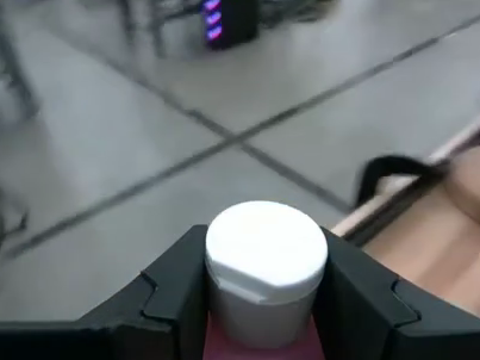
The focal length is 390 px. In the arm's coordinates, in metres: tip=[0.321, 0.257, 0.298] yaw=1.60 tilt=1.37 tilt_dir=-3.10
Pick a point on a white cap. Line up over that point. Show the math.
White cap: pixel (265, 240)
Where the gripper would land: (259, 251)
Error right in the picture ≈ 0.001 m
Error up in the picture ≈ -0.014 m, after correcting for the viewing angle (in raw pixels, the point is above the landing spot)
Picture right, in the arm's axes = (cos(yaw), sin(yaw)) = (cos(1.60), sin(1.60)) = (-0.029, 1.000)
Picture up, in the arm's axes = (-sin(yaw), cos(yaw)) = (-1.000, -0.029)
Move = error right · picture right + error up · picture up = 0.001 · (-0.029, 1.000) + (-0.014) · (-1.000, -0.029) = (0.014, 0.001) m
Target = tip + move = (0.321, 0.257) + (0.014, 0.001) = (0.335, 0.258) m
Length of the move = √(0.014² + 0.001²) = 0.014 m
Lined up before moving (within 0.02 m)? 0.014 < 0.02, so yes
